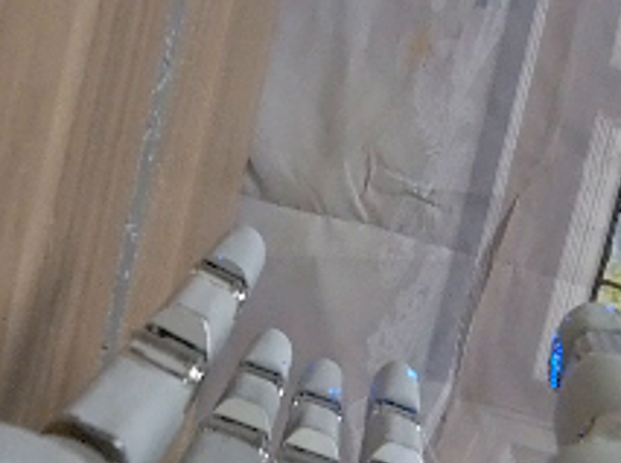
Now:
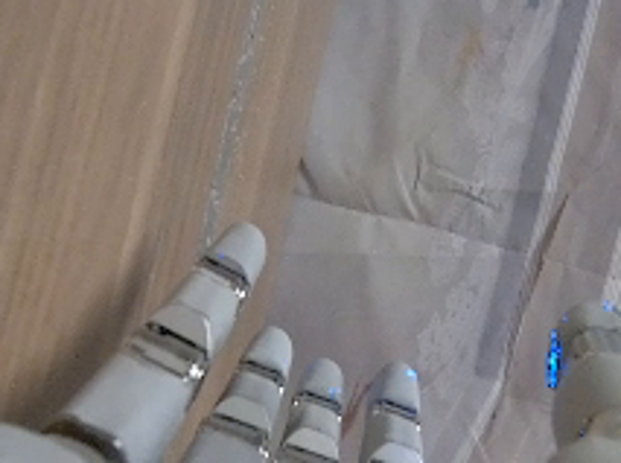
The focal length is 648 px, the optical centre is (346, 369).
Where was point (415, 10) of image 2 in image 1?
[363, 5]
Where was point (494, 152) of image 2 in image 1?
[443, 153]
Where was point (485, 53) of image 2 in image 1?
[434, 52]
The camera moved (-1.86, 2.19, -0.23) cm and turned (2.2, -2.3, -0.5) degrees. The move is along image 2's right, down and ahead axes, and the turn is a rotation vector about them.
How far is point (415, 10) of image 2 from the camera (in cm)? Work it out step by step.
In image 1: (363, 5)
Lens distortion: small, but non-square pixels can throw off triangulation
Depth ≈ 51.8 cm
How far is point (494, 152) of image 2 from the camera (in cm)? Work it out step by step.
In image 1: (443, 153)
Lens distortion: small, but non-square pixels can throw off triangulation
Depth ≈ 51.0 cm
